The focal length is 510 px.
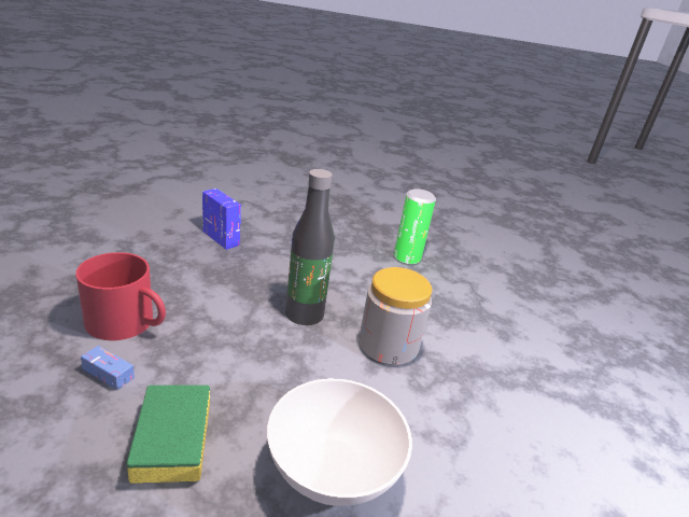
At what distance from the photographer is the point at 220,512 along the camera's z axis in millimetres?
503

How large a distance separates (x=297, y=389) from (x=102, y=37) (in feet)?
7.794

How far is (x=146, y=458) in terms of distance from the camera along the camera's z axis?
1.669 feet

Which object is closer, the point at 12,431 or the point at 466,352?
the point at 12,431

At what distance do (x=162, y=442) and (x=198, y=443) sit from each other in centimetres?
3.7

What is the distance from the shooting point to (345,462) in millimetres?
566

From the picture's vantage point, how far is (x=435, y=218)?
1.153m

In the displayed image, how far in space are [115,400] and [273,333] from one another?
0.225 meters

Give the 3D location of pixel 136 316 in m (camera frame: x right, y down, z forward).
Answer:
(-0.278, 0.077, 0.685)

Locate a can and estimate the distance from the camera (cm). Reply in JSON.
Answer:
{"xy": [413, 226], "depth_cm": 91.6}

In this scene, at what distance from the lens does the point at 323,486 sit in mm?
537

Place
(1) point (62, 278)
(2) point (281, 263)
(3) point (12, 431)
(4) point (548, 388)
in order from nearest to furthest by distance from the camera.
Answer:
(3) point (12, 431)
(4) point (548, 388)
(1) point (62, 278)
(2) point (281, 263)

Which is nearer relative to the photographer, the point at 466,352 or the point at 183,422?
the point at 183,422

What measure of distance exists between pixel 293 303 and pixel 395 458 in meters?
0.283

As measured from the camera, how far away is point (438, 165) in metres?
1.459

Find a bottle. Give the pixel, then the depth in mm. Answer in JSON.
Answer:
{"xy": [311, 254], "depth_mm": 703}

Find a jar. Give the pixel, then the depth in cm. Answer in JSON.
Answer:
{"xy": [395, 316], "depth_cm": 66.8}

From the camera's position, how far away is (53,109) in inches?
56.47

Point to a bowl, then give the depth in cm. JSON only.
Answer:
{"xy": [338, 442], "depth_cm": 58.8}

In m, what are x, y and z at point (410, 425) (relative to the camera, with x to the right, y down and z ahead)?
(0.081, 0.205, 0.628)

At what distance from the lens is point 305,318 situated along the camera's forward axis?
0.760 metres
